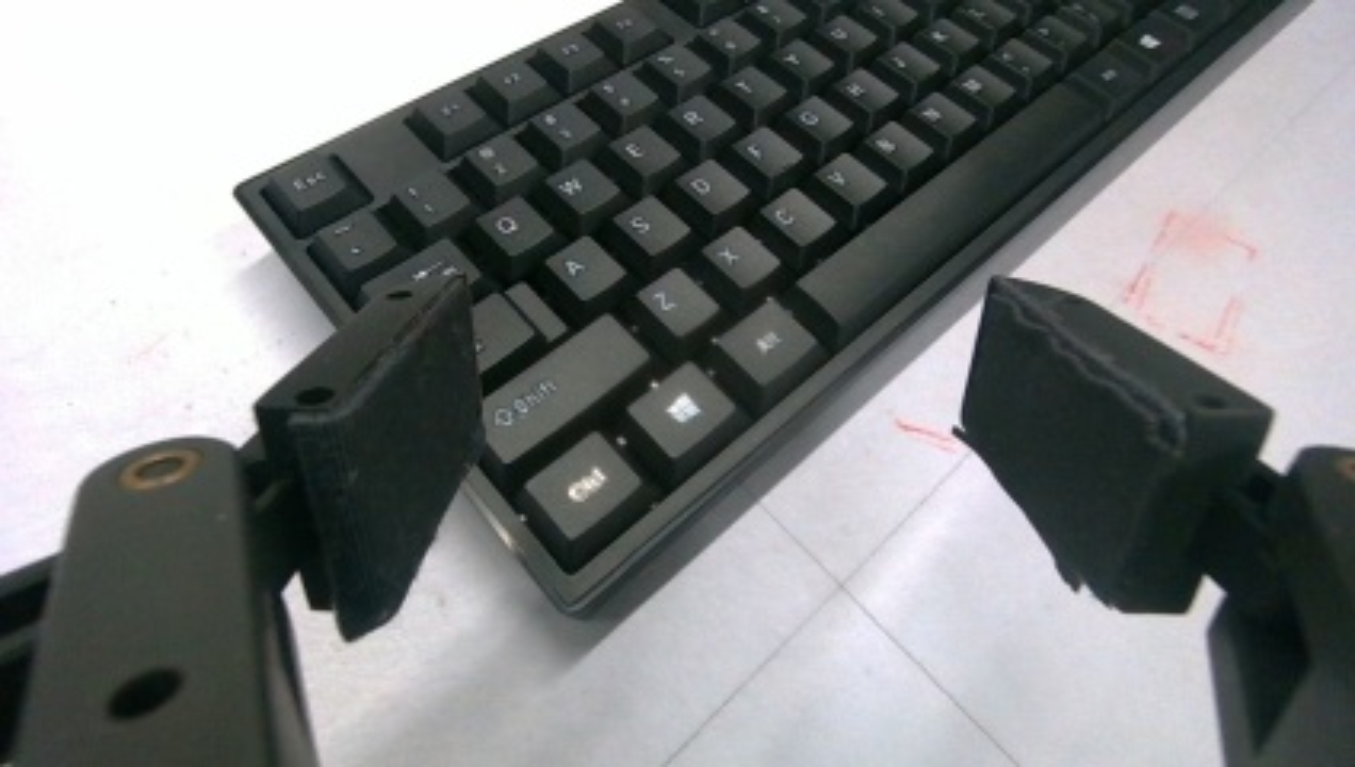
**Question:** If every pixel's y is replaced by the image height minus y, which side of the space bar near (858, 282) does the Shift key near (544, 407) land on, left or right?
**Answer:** left

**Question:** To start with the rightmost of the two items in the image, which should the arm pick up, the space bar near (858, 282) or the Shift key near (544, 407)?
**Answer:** the space bar

